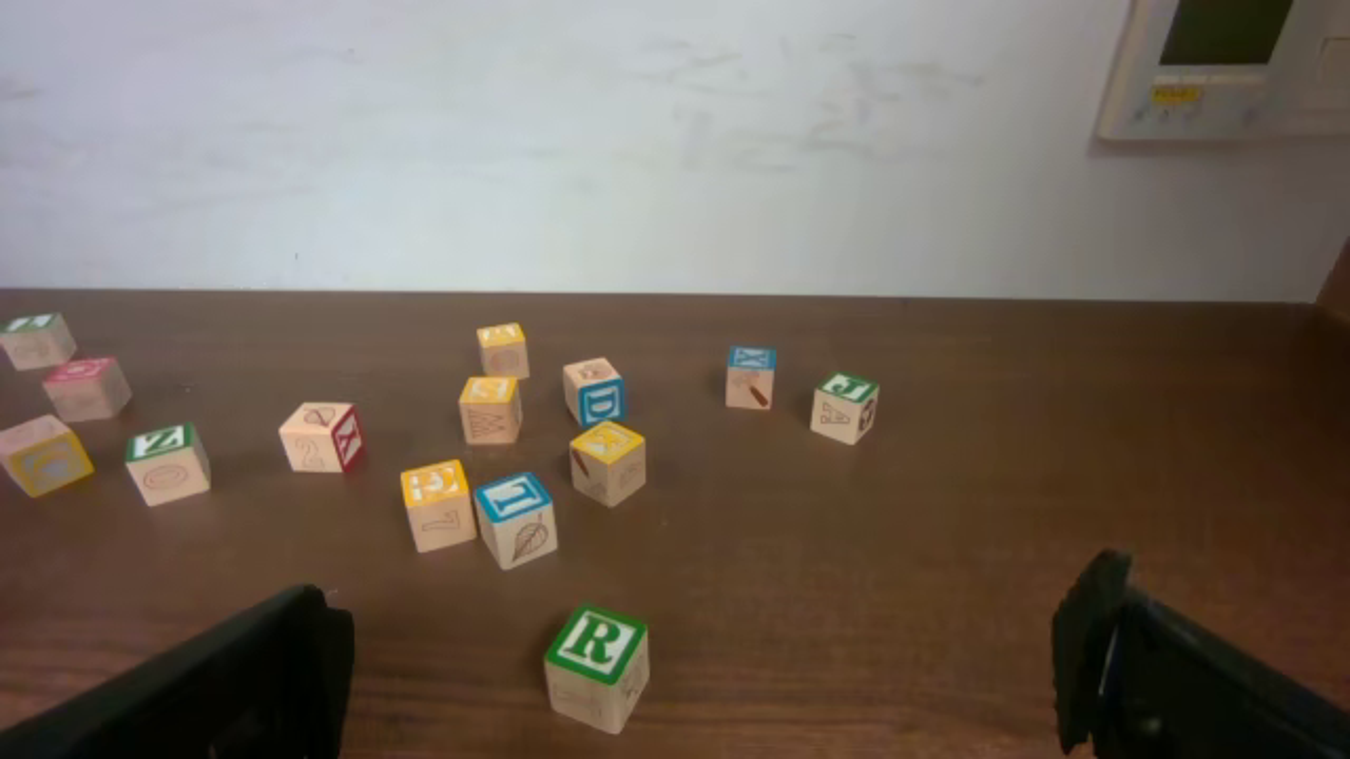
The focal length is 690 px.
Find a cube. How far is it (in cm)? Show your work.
Pixel: (513, 502)
Edges: (502, 479), (532, 560)
Apparent size = √((532 − 502)² + (560 − 479)²) = 86 px
Actual size ≈ 4.2 cm
Depth = focal length × actual size ÷ apparent size = 690 × 4.2 ÷ 86 = 33.7 cm
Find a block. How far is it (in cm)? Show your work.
Pixel: (598, 663)
Edges: (577, 718), (617, 614)
Apparent size = √((617 − 577)² + (718 − 614)²) = 111 px
Actual size ≈ 4.1 cm
Depth = focal length × actual size ÷ apparent size = 690 × 4.1 ÷ 111 = 25.5 cm
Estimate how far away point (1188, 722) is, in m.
0.070
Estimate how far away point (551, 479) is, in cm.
39.3
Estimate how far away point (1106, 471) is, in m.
0.400
